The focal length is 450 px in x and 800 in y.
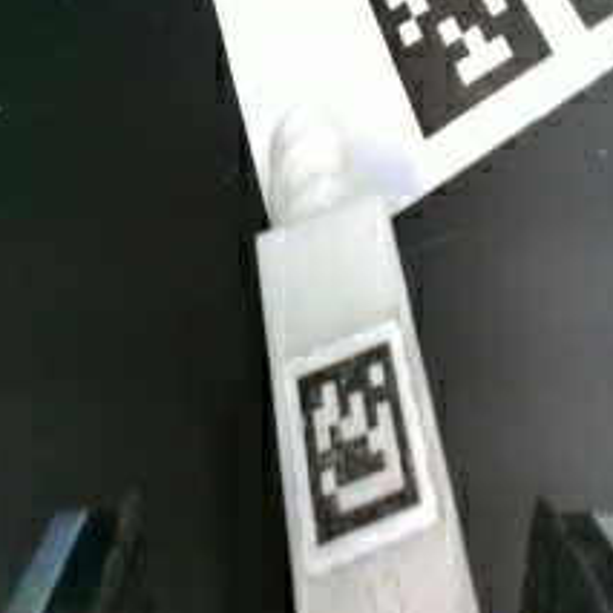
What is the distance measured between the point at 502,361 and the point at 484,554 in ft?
0.096

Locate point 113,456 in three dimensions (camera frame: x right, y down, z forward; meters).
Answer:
(-0.052, 0.023, 0.123)

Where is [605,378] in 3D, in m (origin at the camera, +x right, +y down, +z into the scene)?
(0.076, 0.010, 0.114)

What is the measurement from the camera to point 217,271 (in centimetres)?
13.7

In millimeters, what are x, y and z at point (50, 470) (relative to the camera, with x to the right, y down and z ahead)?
(-69, 25, 124)

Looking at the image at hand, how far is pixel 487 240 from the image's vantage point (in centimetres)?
13.0

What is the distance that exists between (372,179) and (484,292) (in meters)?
0.038

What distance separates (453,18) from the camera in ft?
0.516

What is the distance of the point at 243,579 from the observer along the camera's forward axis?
4.33 inches

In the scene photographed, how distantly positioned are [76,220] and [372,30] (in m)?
0.106

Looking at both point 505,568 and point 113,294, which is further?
point 113,294

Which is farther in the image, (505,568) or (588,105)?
(588,105)

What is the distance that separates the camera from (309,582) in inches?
3.12

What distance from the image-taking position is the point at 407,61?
15.3 centimetres

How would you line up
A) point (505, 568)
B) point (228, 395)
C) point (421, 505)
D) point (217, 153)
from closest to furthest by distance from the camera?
point (421, 505) → point (505, 568) → point (228, 395) → point (217, 153)

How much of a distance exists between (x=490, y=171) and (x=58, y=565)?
12.3 centimetres

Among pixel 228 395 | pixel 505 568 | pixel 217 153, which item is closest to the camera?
pixel 505 568

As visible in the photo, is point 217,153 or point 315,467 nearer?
point 315,467

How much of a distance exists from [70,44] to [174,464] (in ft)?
0.368

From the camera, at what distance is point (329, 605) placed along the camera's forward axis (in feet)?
0.255

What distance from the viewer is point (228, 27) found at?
16.9 cm

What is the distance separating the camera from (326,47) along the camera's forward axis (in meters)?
0.160

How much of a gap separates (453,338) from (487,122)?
0.150 feet
